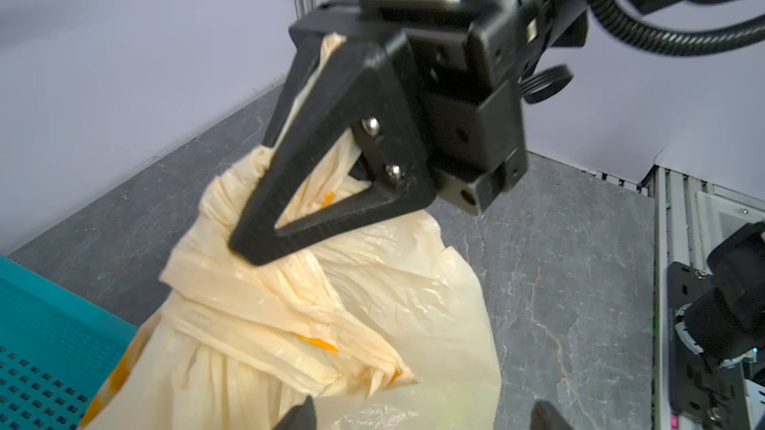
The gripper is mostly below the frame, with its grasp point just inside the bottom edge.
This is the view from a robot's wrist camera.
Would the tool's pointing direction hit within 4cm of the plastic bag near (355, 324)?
Yes.
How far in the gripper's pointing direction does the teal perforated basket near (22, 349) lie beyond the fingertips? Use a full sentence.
The forward distance from the fingertips along the gripper's pointing direction to the teal perforated basket is 19.1cm.
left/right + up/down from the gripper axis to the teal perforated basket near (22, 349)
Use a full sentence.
To line the gripper up with the teal perforated basket near (22, 349) in its own frame, it should move 37.4cm left and 15.8cm down.
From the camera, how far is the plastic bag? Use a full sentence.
Looking through the camera, the plastic bag is about 14.1cm away.
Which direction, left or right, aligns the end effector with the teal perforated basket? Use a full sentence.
Compared with the jaws, the teal perforated basket is off to the left.
